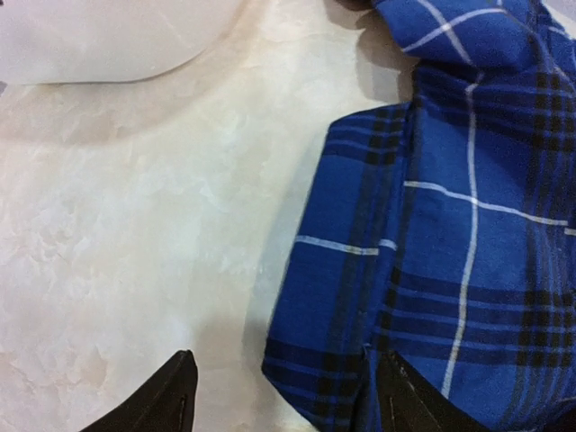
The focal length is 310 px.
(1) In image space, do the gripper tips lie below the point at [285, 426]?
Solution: No.
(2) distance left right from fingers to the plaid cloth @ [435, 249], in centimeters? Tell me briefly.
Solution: About 6.8 centimetres right, I think.
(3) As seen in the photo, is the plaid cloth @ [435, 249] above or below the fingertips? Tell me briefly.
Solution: The plaid cloth @ [435, 249] appears above the fingertips in the photo.
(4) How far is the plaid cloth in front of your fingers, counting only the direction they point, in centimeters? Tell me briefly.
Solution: 4.7 centimetres.
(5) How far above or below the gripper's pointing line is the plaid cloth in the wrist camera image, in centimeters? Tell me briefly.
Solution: 1.7 centimetres up.
